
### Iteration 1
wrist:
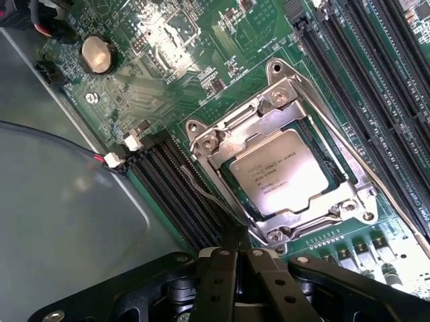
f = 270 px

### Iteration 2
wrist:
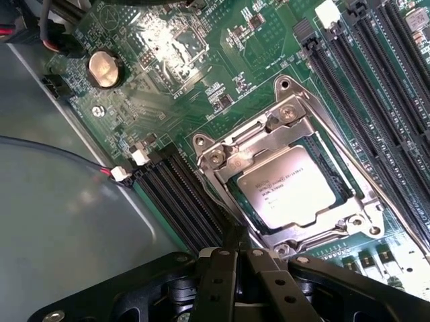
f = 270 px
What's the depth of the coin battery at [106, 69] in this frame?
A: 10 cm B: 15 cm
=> B
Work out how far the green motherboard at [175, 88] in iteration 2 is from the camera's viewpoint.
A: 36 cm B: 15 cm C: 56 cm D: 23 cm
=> B
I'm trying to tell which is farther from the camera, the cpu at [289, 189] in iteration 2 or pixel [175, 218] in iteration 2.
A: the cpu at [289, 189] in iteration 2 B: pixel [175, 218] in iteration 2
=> B
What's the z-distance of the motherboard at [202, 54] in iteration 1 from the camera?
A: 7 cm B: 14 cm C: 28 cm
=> B
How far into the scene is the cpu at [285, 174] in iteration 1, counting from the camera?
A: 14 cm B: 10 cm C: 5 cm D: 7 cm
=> A
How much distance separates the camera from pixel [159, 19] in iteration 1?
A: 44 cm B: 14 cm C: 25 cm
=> B
